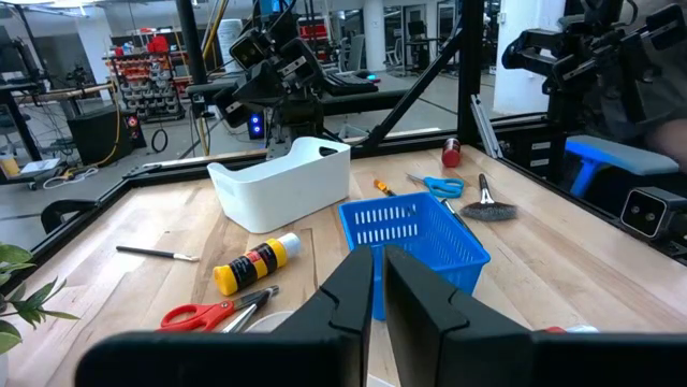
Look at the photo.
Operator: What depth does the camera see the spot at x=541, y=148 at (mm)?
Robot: 792 millimeters from the camera.
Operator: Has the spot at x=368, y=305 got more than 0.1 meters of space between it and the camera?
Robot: No.
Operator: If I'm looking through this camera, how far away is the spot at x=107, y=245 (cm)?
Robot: Roughly 49.3 centimeters from the viewpoint.
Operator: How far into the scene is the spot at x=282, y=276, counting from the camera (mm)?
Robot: It's roughly 389 millimeters from the lens.
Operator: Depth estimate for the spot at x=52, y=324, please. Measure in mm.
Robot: The depth is 349 millimeters.
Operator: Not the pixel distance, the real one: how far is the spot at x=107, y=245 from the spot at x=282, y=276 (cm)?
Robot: 29.0 centimeters or so.
